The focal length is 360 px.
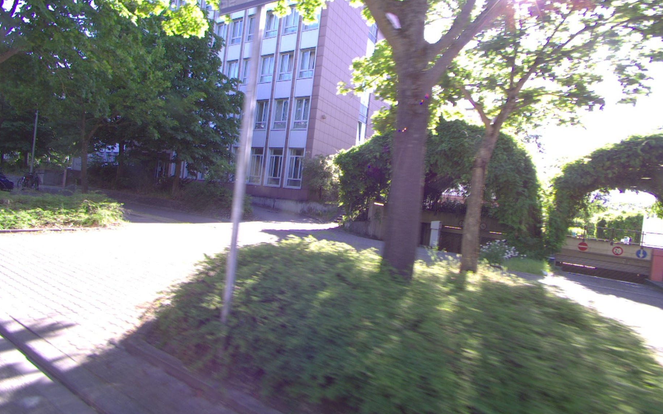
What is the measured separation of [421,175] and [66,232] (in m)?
8.66

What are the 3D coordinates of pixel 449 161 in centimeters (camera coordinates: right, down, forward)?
(522, -193, 1591)

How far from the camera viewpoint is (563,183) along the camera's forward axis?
13822 mm

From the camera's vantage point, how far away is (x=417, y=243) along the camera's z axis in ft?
13.0

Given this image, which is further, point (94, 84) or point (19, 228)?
point (94, 84)

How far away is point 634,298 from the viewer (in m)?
7.91

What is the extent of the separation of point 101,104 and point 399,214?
48.5 feet

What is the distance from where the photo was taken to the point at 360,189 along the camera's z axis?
1829cm

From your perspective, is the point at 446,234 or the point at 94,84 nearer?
the point at 94,84

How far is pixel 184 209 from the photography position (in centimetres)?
1822

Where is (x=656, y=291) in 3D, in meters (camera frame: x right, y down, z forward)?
(9.40, 2.35, 10.32)

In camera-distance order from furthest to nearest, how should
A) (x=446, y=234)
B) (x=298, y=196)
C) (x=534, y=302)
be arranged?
(x=446, y=234)
(x=298, y=196)
(x=534, y=302)

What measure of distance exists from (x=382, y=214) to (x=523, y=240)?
8.85 metres

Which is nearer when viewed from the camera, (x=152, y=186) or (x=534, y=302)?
(x=534, y=302)

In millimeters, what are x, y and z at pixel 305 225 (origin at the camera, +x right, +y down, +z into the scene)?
(-1361, 902, 18583)

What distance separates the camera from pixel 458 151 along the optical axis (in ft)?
50.4

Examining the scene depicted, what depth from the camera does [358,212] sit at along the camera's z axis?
68.1 ft

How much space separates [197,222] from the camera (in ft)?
46.7

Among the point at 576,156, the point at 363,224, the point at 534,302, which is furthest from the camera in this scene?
the point at 363,224

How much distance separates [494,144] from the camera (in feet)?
25.3

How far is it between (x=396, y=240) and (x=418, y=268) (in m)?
1.10

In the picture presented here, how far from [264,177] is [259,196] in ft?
4.46

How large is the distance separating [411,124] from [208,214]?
14868 millimetres
